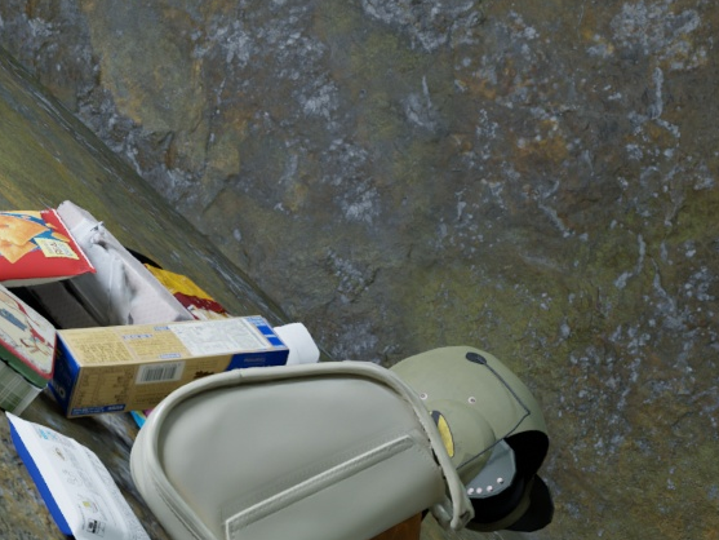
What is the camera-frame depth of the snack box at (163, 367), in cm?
100.1
